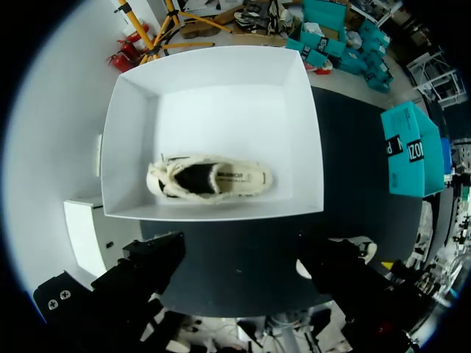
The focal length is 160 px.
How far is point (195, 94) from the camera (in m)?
0.337
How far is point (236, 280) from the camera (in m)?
0.347
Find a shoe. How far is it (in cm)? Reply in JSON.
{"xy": [204, 179], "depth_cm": 30.2}
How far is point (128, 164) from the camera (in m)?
0.288
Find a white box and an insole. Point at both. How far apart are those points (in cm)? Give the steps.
White box: at (232, 102), depth ≈ 33.8 cm
Insole: at (238, 179), depth ≈ 32.1 cm
Offset in the image plane ≈ 18.5 cm
Depth offset = 33.8 - 32.1 = 1.7 cm
Distance = √(offset in the image plane² + depth offset²) = √(18.5² + 1.7²) = 18.6 cm
